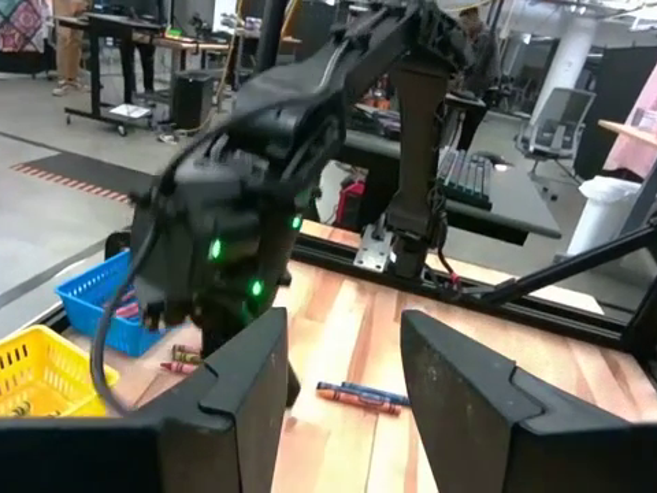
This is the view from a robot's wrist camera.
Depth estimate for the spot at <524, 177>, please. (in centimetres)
It's about 136.1 cm away.

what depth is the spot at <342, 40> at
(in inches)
Depth: 14.7 in.

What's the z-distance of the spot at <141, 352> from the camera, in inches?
Maybe 18.5 in.

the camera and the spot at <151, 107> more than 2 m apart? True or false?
True.

